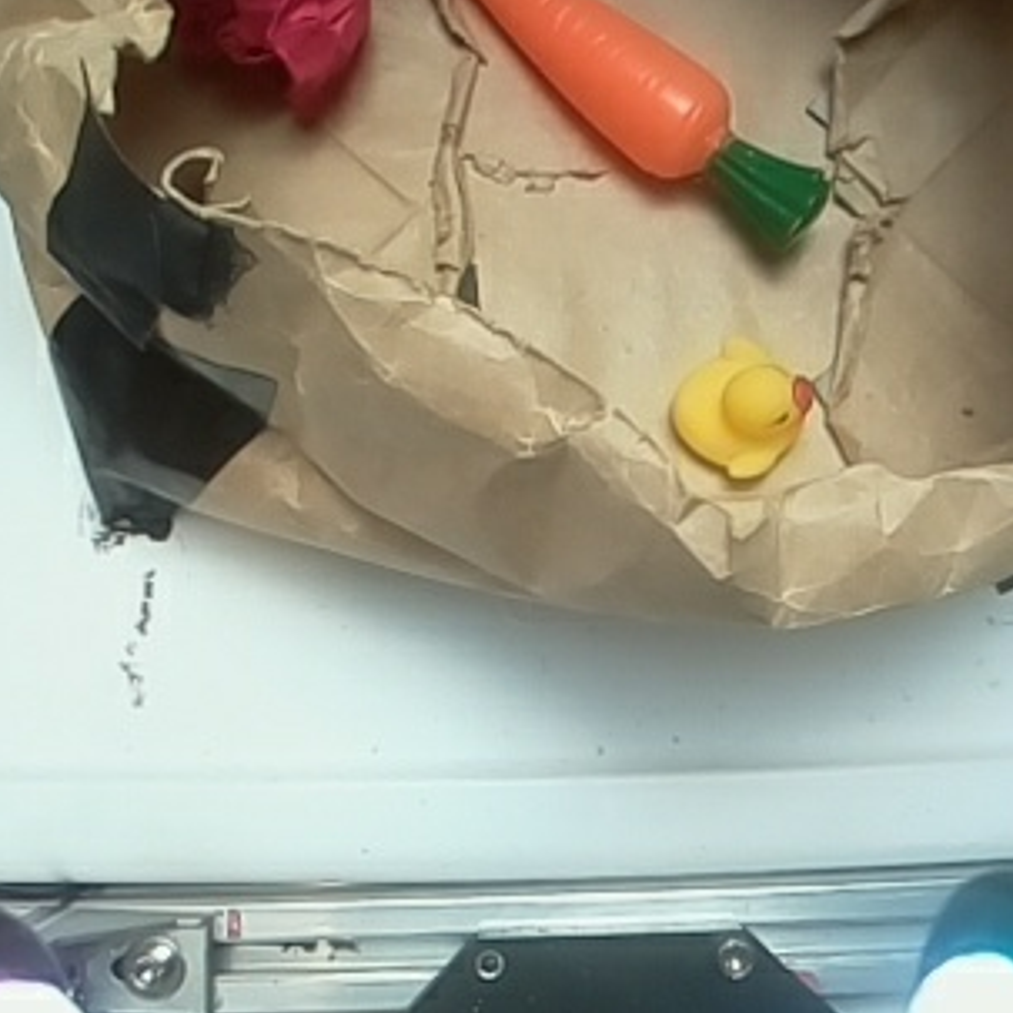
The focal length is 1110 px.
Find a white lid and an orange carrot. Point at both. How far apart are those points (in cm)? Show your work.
White lid: pixel (449, 723), depth ≈ 29.1 cm
Orange carrot: pixel (603, 65), depth ≈ 28.7 cm
Difference in the image plane ≈ 17.8 cm
Depth difference = 29.1 - 28.7 = 0.4 cm
Straight-line distance = √(difference in the image plane² + depth difference²) = √(17.8² + 0.4²) = 17.8 cm
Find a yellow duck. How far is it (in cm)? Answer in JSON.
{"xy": [733, 412], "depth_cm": 28.2}
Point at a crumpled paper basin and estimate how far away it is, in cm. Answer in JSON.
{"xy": [553, 489], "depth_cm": 18.5}
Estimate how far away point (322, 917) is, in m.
0.286
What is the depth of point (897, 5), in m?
0.289
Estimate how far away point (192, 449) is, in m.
0.249
